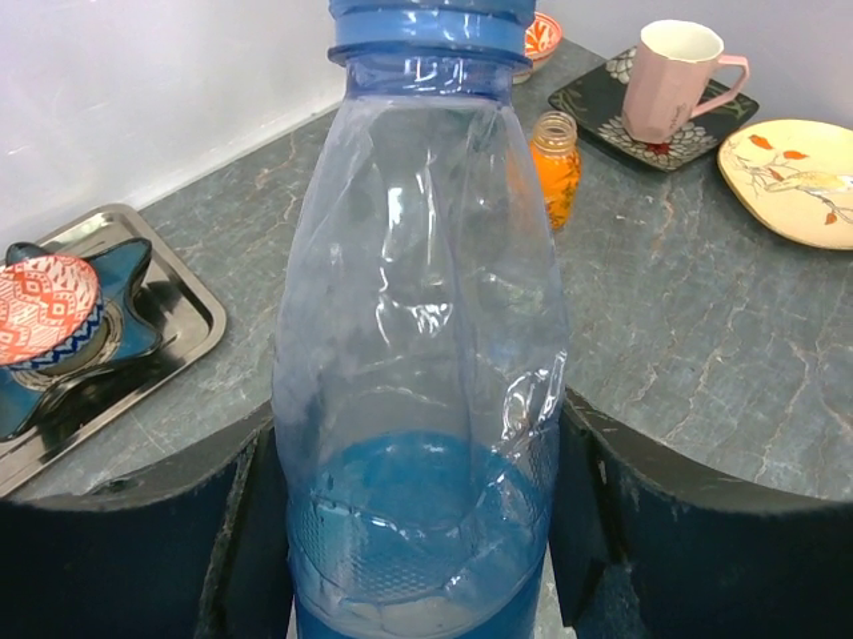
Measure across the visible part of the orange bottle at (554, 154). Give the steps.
Actual size ≈ 11.5 cm
Opposite edges: (550, 112), (563, 224)
Size in the image = √((563 - 550)² + (224 - 112)²) = 113 px
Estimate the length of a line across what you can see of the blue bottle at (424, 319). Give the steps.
Actual size ≈ 5.4 cm
Opposite edges: (279, 319), (565, 319)
Size in the image = 565 - 279 = 286 px
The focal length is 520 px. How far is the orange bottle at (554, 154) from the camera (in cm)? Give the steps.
Distance = focal length × actual size / size in the image = 520 × 11.5 / 113 = 52.9 cm
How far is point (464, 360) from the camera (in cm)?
8.8
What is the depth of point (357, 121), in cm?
8.8
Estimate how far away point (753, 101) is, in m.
0.629
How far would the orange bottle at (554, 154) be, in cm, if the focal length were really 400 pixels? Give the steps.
Distance = focal length × actual size / size in the image = 400 × 11.5 / 113 = 40.7 cm
